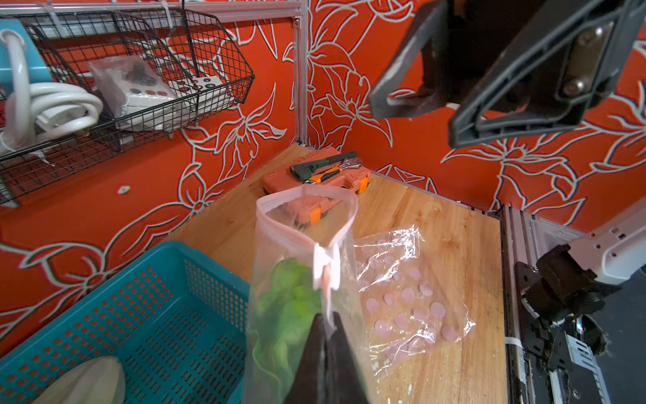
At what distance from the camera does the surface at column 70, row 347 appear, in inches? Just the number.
11.8

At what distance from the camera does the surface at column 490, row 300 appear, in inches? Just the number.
18.2

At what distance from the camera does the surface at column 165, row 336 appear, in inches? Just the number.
14.8

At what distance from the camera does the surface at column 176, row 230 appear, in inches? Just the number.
21.3

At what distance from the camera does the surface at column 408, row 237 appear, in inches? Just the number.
22.3

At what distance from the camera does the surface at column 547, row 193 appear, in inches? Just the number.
24.2

